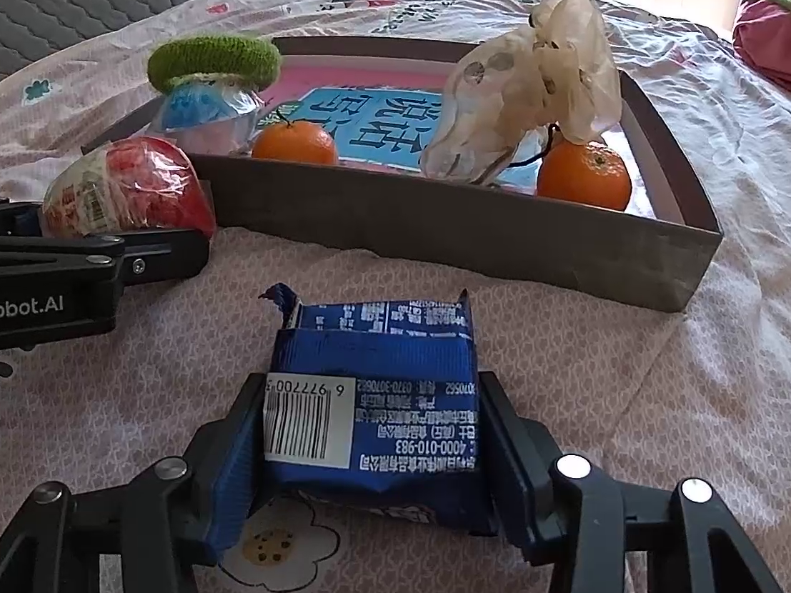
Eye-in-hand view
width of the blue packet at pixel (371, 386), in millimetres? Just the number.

49

